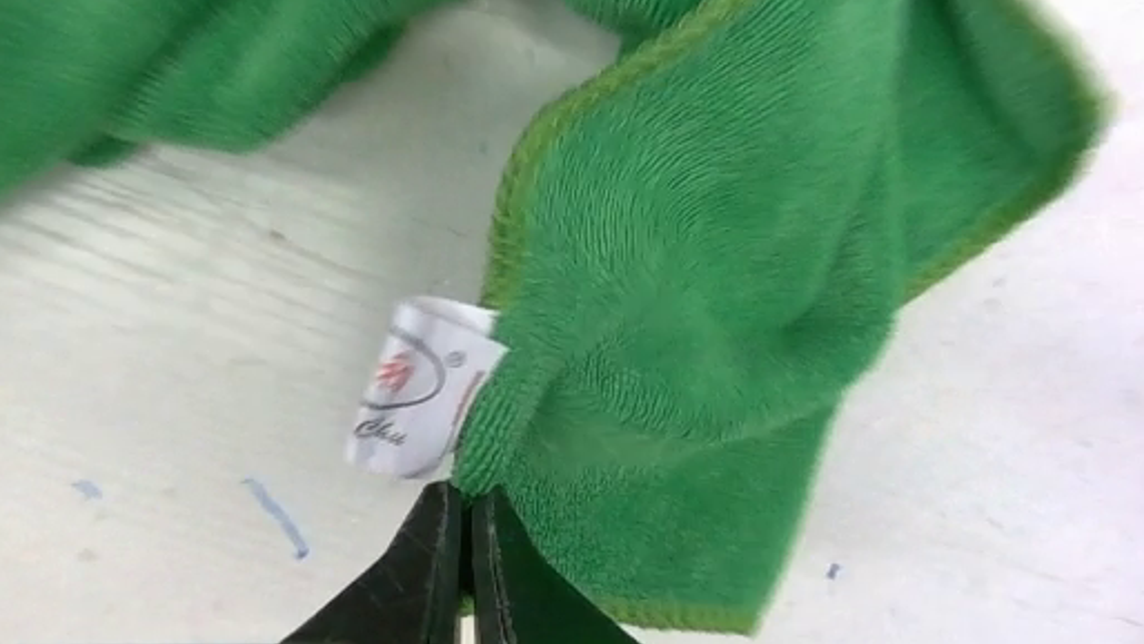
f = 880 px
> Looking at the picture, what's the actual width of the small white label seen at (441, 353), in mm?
Looks like 15 mm.
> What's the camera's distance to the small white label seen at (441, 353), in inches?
Estimated at 5.1 in.
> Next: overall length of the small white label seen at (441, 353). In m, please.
0.029 m or so.
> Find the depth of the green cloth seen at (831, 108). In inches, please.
Estimated at 5.0 in.
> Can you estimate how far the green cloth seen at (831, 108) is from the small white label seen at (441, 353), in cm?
Straight line: 6.8 cm.
